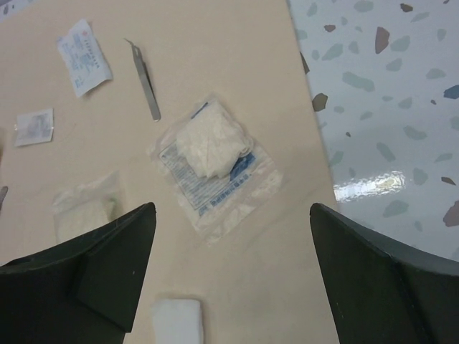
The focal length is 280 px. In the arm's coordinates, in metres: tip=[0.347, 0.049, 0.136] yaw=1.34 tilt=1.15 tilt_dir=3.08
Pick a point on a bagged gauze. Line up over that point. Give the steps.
Bagged gauze: pixel (212, 141)
Spot straight below the gripper: (280, 225)
Offset right in the picture ~ -0.061 m
Offset up in the picture ~ 0.083 m
Picture right, in the arm's axes = (cos(yaw), sin(yaw)) = (cos(1.34), sin(1.34)) = (0.229, 0.973)
Picture up, in the arm's axes = (-sin(yaw), cos(yaw)) = (-0.973, 0.229)
Move = offset right * picture right + offset up * picture up = -0.061 * (0.229, 0.973) + 0.083 * (-0.973, 0.229) = (-0.095, -0.040) m
Target = tip + move = (0.347, 0.049) + (-0.095, -0.040) = (0.252, 0.009) m
Distance to move = sqrt((-0.095)**2 + (-0.040)**2) = 0.103 m
Lined up already (within 0.02 m)? 0.103 >= 0.02, so no
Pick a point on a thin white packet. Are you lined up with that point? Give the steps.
Thin white packet: pixel (79, 48)
Spot straight below the gripper: (280, 225)
Offset right in the picture ~ -0.258 m
Offset up in the picture ~ 0.241 m
Picture right, in the arm's axes = (cos(yaw), sin(yaw)) = (cos(1.34), sin(1.34)) = (0.229, 0.973)
Picture up, in the arm's axes = (-sin(yaw), cos(yaw)) = (-0.973, 0.229)
Move = offset right * picture right + offset up * picture up = -0.258 * (0.229, 0.973) + 0.241 * (-0.973, 0.229) = (-0.294, -0.196) m
Target = tip + move = (0.347, 0.049) + (-0.294, -0.196) = (0.053, -0.147) m
Distance to move = sqrt((-0.294)**2 + (-0.196)**2) = 0.353 m
Lined up (within 0.02 m)? 0.353 >= 0.02, so no
